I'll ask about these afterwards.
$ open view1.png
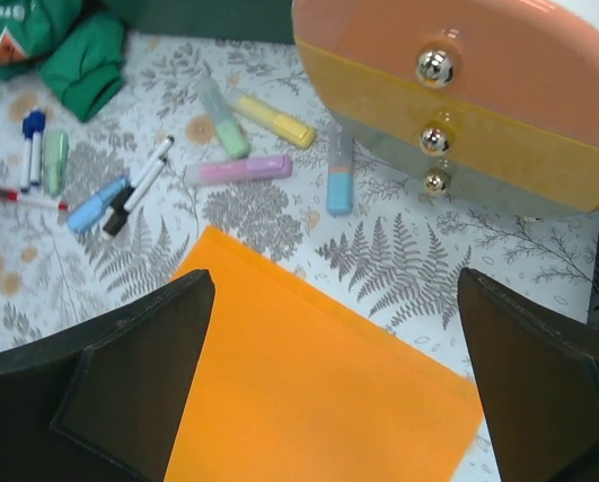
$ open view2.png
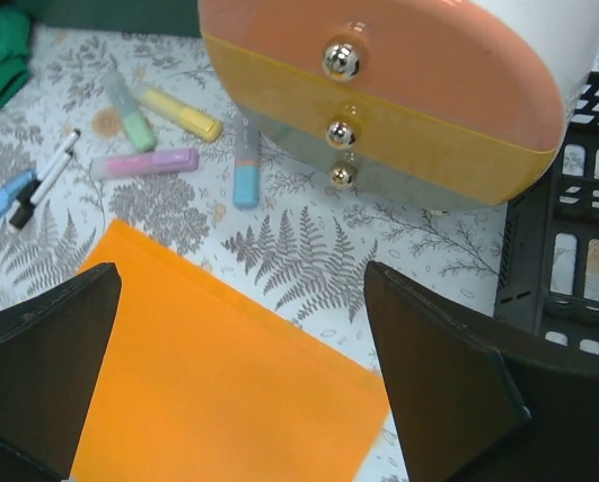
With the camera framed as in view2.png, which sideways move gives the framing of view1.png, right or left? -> left
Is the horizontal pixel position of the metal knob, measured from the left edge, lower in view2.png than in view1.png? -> yes
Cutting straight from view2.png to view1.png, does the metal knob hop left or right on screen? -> right
